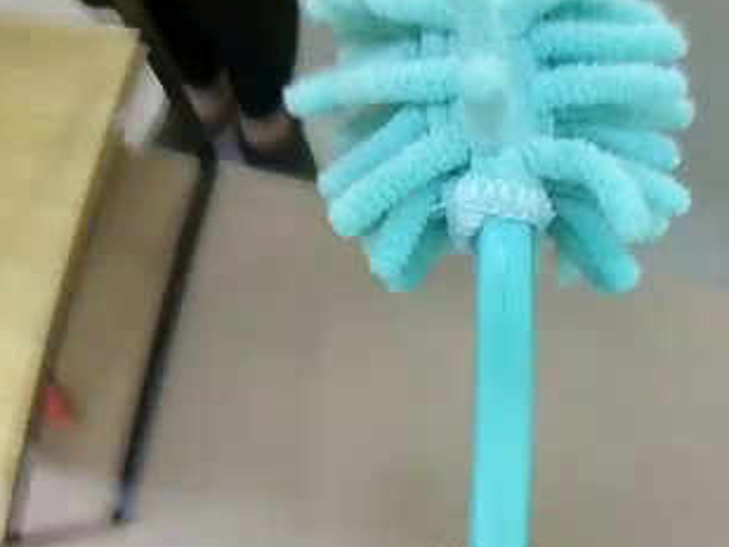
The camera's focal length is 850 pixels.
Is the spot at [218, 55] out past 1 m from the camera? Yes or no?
no
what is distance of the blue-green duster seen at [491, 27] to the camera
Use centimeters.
approximately 13.1 cm
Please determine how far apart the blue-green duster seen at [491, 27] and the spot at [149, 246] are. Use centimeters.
approximately 36.0 cm
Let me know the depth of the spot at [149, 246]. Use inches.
approximately 18.2 in
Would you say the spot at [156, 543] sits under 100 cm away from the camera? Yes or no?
yes
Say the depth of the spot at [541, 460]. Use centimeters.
approximately 43.6 cm
